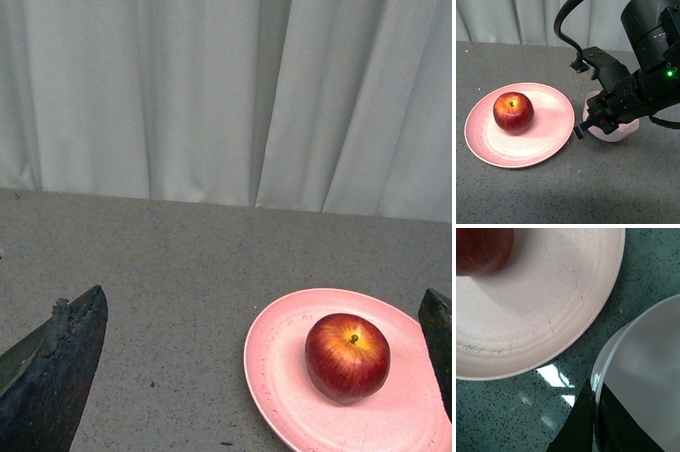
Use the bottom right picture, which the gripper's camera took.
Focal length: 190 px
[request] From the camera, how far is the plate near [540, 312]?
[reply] 17.1 centimetres
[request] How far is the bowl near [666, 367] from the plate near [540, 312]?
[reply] 11.7 centimetres
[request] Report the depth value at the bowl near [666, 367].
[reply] 14.7 centimetres
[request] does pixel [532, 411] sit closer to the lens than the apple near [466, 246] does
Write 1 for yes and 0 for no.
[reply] 0
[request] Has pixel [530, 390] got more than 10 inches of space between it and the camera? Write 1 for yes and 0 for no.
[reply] 0
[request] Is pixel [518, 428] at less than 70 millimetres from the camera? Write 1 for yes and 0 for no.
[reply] 0
